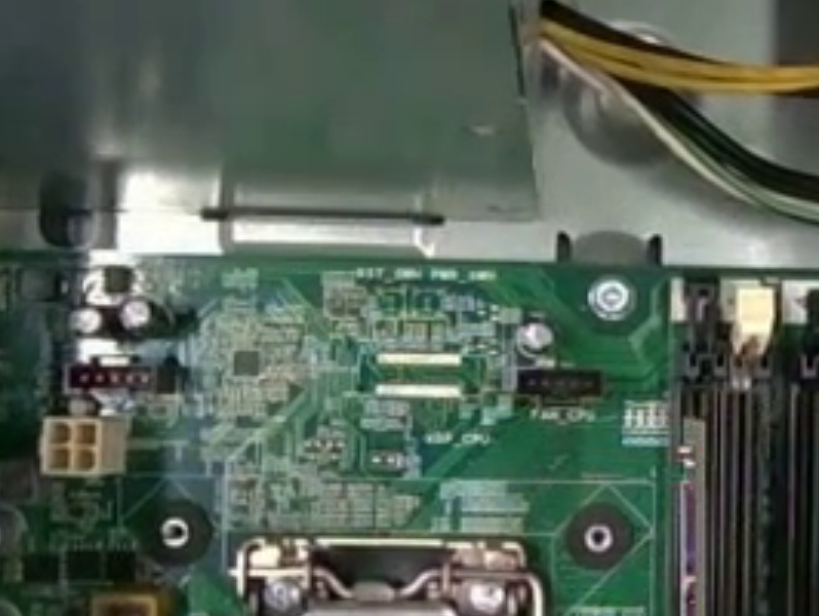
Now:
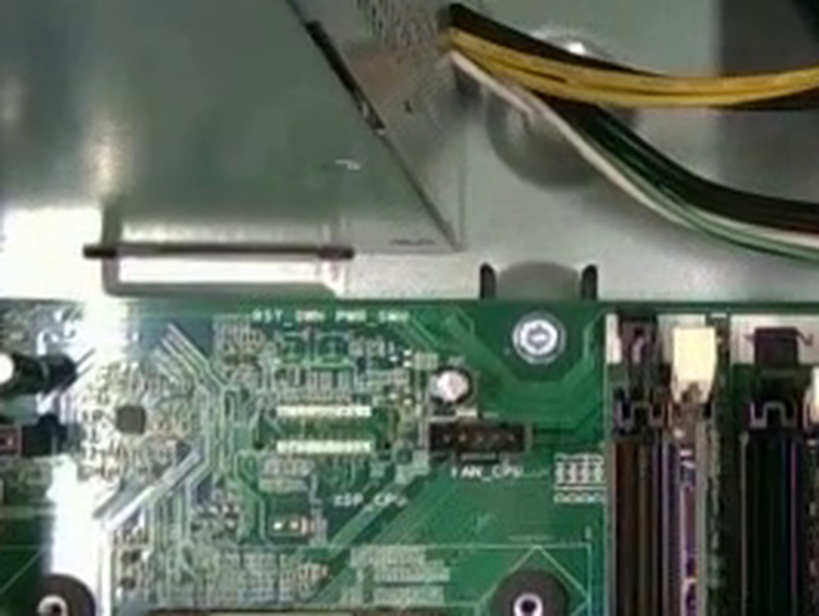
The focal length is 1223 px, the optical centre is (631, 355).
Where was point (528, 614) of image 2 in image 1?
[597, 543]
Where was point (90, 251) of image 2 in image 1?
[208, 213]
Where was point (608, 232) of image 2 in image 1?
[671, 206]
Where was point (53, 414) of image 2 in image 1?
[175, 357]
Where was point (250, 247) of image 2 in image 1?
[355, 212]
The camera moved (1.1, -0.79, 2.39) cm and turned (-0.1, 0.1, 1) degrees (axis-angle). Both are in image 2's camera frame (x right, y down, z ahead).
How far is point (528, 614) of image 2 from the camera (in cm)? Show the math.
Same point in image 1: (597, 543)
Lens distortion: small
Corrected for the turn = (597, 543) rotated by (0.1, -0.1, -1) degrees = (598, 541)
Shift in y = 541 − 614 = -73 px
Pixels from centre = 541 − 355 = 186 px
Depth = (focal length × move down − pixels from centre × move ahead) / shift = (1223 × (-0.79) − 186 × 2.39) / (-73) = (-966.17 − 444.54) / (-73) = -1410.71 / (-73) = 19.3 cm
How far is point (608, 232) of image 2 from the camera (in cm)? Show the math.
Same point in image 1: (671, 206)
Lens distortion: small
Corrected for the turn = (671, 206) rotated by (0.1, -0.1, -1) degrees = (666, 203)
Shift in x = 666 − 608 = 58 px
Pixels from centre = 666 − 631 = 35 px
Depth = (focal length × move right − pixels from centre × move ahead) / shift = (1223 × 1.1 − 35 × 2.39) / 58 = (1345.3 − 83.65) / 58 = 1261.65 / 58 = 21.8 cm
